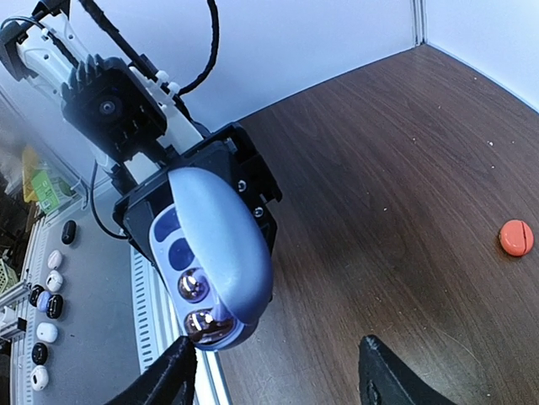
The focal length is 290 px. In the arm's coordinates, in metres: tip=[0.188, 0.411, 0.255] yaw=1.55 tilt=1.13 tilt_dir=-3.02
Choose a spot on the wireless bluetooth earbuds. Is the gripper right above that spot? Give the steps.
Wireless bluetooth earbuds: at (193, 284)
Going straight down, the gripper lands at: (340, 382)
Offset right in the picture ~ -0.025 m
Offset up in the picture ~ 0.022 m
Picture right, in the arm's axes = (cos(yaw), sin(yaw)) = (cos(1.55), sin(1.55)) = (0.021, 1.000)
Picture up, in the arm's axes = (-sin(yaw), cos(yaw)) = (-1.000, 0.021)
Move = offset right * picture right + offset up * picture up = -0.025 * (0.021, 1.000) + 0.022 * (-1.000, 0.021) = (-0.023, -0.025) m
Goal = tip + move = (0.188, 0.411) + (-0.023, -0.025) = (0.165, 0.386) m
Length of the move = sqrt((-0.023)**2 + (-0.025)**2) = 0.034 m
Lined up (within 0.02 m)? 0.034 >= 0.02, so no
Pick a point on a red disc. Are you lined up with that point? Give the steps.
Red disc: at (516, 238)
Going straight down, the gripper lands at: (340, 382)
Offset right in the picture ~ 0.256 m
Offset up in the picture ~ 0.117 m
Picture right, in the arm's axes = (cos(yaw), sin(yaw)) = (cos(1.55), sin(1.55)) = (0.021, 1.000)
Picture up, in the arm's axes = (-sin(yaw), cos(yaw)) = (-1.000, 0.021)
Move = offset right * picture right + offset up * picture up = 0.256 * (0.021, 1.000) + 0.117 * (-1.000, 0.021) = (-0.112, 0.258) m
Goal = tip + move = (0.188, 0.411) + (-0.112, 0.258) = (0.076, 0.669) m
Length of the move = sqrt((-0.112)**2 + 0.258**2) = 0.281 m
Lined up (within 0.02 m)? 0.281 >= 0.02, so no
